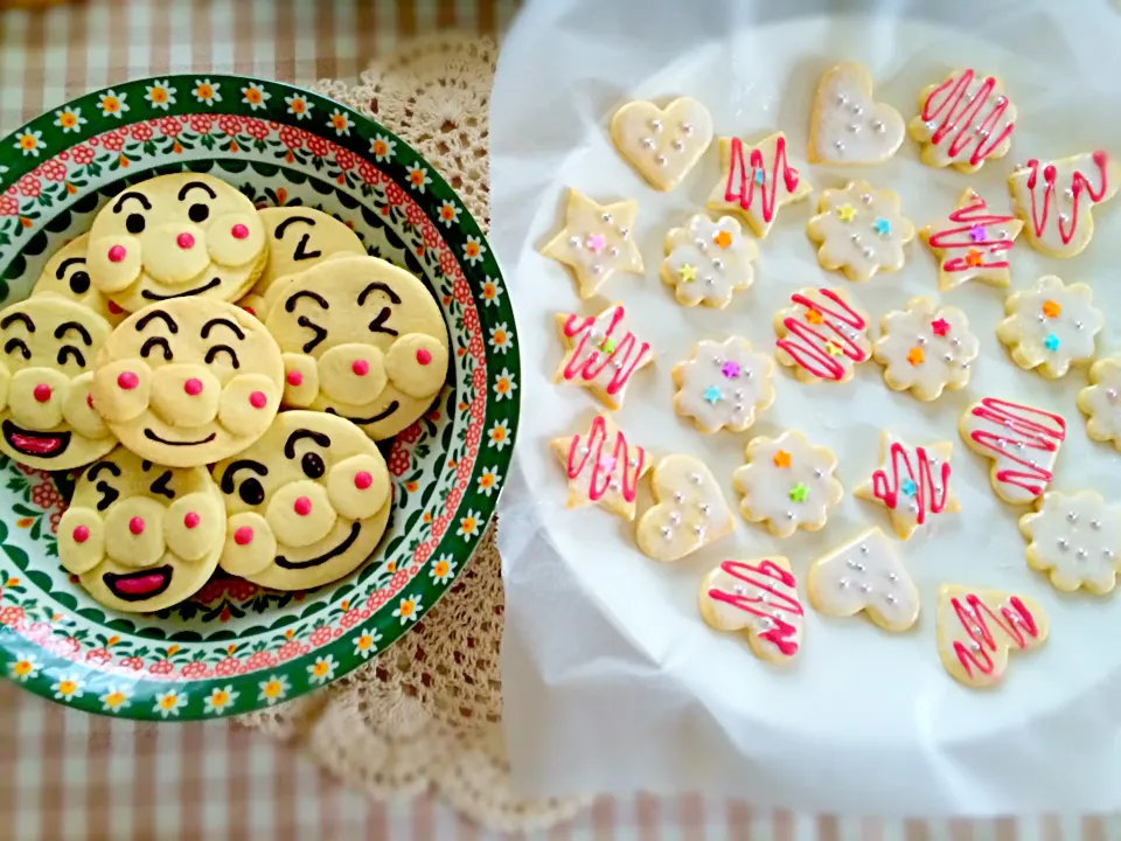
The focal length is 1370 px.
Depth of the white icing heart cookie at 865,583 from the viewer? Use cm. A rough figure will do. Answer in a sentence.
The depth of the white icing heart cookie at 865,583 is 49cm.
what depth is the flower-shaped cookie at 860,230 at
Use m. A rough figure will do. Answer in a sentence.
The distance from the camera to the flower-shaped cookie at 860,230 is 0.51m.
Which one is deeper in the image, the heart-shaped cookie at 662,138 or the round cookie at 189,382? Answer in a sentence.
Between the round cookie at 189,382 and the heart-shaped cookie at 662,138, the one lying at greater depth is the heart-shaped cookie.
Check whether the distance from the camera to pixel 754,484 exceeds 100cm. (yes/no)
No.
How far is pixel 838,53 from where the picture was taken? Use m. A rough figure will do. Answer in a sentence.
From the lens, pixel 838,53 is about 0.52m away.
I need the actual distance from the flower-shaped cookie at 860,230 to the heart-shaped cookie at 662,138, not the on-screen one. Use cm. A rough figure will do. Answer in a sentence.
Going straight from the flower-shaped cookie at 860,230 to the heart-shaped cookie at 662,138 covers 8cm.
